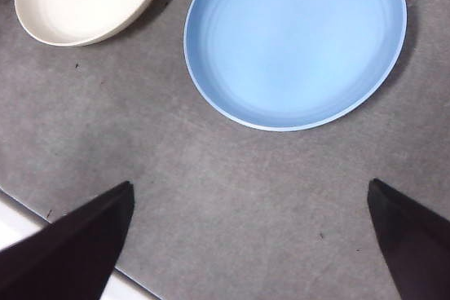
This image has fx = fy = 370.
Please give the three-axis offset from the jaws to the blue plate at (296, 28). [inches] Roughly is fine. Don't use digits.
right: two inches, up: one inch, forward: ten inches
